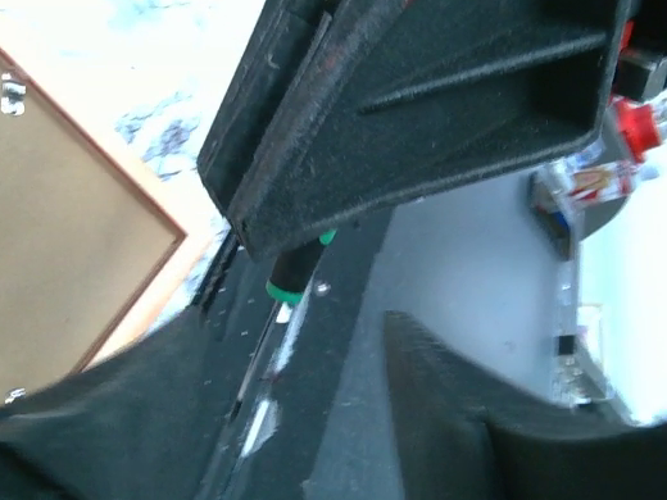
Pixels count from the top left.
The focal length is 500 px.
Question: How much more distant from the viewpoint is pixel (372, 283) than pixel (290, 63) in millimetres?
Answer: From the camera, pixel (372, 283) is more distant than pixel (290, 63) by 327 millimetres.

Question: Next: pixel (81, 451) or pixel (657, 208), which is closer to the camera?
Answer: Of pixel (81, 451) and pixel (657, 208), the lower depth value goes to pixel (81, 451).

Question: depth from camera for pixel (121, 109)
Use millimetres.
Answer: From where the picture was taken, pixel (121, 109) is about 290 millimetres away.

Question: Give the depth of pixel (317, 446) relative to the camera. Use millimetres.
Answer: The camera sees pixel (317, 446) at a depth of 348 millimetres.

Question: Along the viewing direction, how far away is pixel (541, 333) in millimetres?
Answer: The range from the camera to pixel (541, 333) is 689 millimetres.

